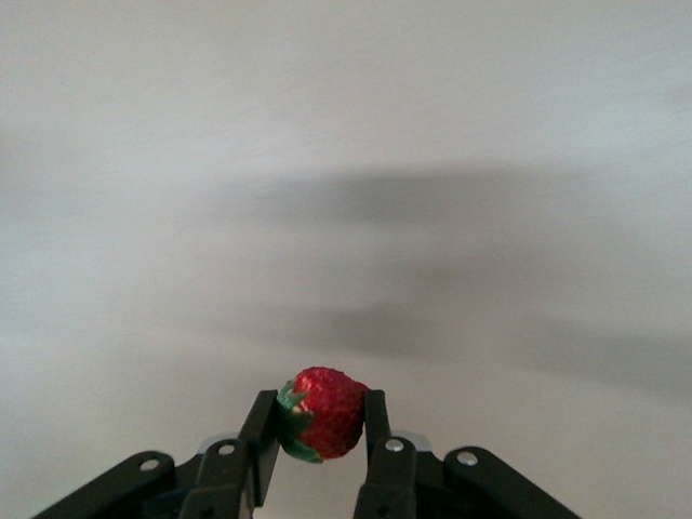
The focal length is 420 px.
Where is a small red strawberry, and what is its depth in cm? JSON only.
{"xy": [321, 411], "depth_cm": 13.9}
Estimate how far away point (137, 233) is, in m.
0.34
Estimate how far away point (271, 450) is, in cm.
14.3
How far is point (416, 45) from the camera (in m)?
0.22
